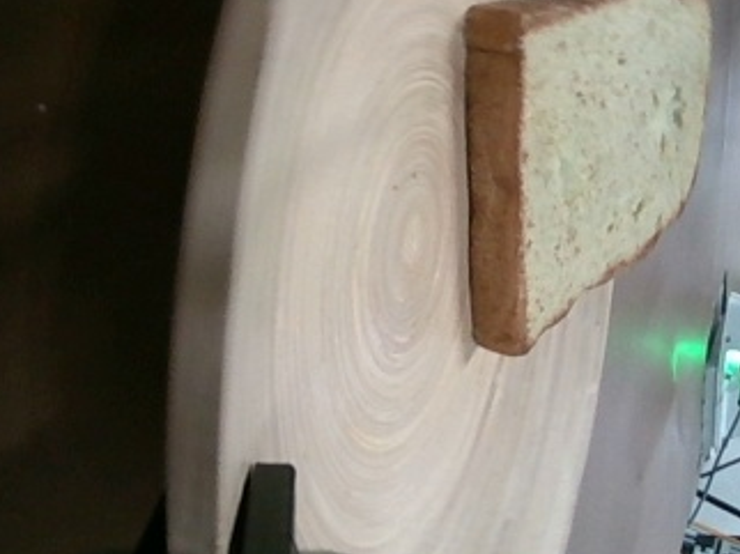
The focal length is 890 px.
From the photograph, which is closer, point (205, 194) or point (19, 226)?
point (205, 194)

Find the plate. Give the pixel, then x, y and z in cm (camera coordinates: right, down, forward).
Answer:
[394,79], at (0.6, -5.1, 22.8)

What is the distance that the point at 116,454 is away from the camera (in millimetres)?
176

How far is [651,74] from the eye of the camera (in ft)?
1.07

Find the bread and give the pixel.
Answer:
(600, 148)

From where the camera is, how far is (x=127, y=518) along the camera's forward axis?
18.2 cm

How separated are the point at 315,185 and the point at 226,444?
0.298 ft

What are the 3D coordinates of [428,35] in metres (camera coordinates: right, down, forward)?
(0.016, -0.066, 0.241)

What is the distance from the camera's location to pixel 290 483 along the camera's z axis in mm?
157

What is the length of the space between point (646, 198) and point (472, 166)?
9.8 centimetres

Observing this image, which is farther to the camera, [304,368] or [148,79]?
[304,368]

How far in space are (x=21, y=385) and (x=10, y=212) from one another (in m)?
0.03

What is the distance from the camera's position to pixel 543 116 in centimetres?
27.7

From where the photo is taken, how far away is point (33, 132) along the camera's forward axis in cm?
14.3

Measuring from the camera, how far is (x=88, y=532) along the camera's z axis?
0.17 metres

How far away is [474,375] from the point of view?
322 mm

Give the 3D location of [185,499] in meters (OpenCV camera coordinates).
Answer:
(-0.025, 0.030, 0.123)

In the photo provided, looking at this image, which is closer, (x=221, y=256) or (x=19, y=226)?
(x=221, y=256)

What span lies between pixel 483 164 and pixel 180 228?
0.408ft
